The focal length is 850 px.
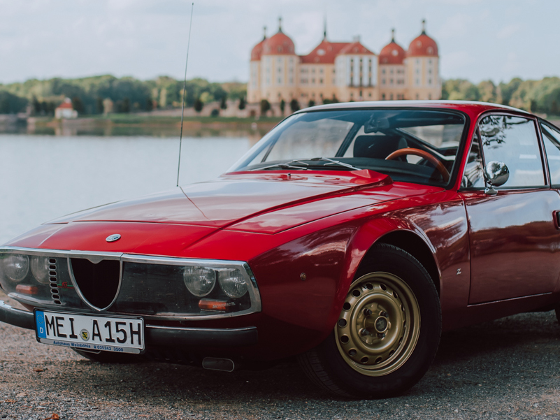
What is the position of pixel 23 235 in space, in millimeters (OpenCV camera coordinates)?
(-1277, 129, 4277)

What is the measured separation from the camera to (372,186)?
14.7 ft

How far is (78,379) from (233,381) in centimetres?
83

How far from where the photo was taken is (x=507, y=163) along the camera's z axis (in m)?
5.14

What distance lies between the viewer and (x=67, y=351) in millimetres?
5425

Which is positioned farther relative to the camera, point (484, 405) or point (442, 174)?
point (442, 174)

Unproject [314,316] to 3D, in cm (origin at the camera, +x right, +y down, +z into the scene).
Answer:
(15, 46, 365)

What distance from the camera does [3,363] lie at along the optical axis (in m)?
4.95

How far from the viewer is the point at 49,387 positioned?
168 inches

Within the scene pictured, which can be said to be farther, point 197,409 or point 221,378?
point 221,378

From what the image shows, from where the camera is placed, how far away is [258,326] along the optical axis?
3559 mm

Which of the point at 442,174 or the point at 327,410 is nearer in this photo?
the point at 327,410

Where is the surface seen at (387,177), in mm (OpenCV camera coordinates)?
(588, -179, 4619)

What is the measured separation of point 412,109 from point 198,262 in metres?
2.12

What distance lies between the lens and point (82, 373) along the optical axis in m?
4.67

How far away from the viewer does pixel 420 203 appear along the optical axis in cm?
428

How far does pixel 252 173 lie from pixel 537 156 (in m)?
1.89

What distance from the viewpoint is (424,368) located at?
13.5 feet

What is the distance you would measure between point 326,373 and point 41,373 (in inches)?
67.8

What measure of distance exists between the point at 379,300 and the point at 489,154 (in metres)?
1.50

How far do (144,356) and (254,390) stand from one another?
0.62 meters
